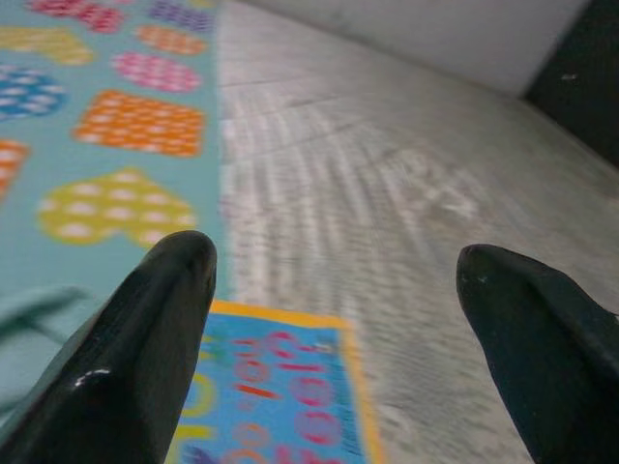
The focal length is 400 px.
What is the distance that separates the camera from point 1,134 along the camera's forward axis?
0.37 metres

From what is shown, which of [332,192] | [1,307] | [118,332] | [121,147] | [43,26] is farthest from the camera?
[43,26]

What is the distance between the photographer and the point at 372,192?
0.54 m

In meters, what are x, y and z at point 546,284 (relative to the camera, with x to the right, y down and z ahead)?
(0.043, 0.010, 0.072)

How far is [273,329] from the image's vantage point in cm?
30.1

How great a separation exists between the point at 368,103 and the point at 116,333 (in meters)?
0.83

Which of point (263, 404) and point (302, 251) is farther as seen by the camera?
point (302, 251)

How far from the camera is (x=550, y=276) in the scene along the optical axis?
75 millimetres

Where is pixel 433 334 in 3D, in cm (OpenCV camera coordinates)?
(11.2, 9.6, 36.6)

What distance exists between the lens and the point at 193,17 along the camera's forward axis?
0.85 meters

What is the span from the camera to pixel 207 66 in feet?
2.23

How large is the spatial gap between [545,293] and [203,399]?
0.22 metres

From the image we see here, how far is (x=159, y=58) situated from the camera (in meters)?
0.63

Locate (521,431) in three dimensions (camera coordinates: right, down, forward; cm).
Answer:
(4.0, 3.9, 7.6)

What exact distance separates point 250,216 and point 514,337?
348mm

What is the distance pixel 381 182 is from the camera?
570 mm

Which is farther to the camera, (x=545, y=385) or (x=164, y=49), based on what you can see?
(x=164, y=49)

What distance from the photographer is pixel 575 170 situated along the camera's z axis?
1028 millimetres

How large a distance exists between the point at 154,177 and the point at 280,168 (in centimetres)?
16.0

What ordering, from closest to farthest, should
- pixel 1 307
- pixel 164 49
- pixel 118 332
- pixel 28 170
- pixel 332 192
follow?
pixel 118 332 < pixel 1 307 < pixel 28 170 < pixel 332 192 < pixel 164 49

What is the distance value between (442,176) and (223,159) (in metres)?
0.38

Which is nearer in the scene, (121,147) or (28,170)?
(28,170)

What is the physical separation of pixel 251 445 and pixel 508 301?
19.9cm
